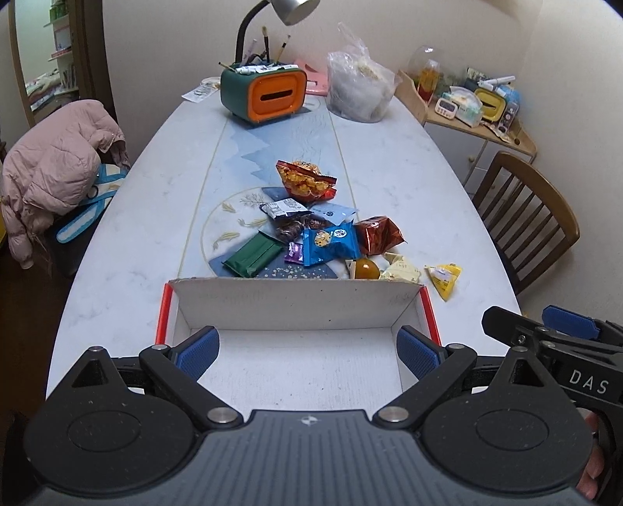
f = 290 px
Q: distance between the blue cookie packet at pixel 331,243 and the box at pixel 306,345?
15.4 cm.
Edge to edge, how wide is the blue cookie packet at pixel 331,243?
4.9 cm.
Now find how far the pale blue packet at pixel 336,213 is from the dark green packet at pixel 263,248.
13.4 cm.
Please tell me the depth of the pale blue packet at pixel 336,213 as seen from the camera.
47.8 cm.
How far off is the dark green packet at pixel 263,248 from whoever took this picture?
44.3 cm.
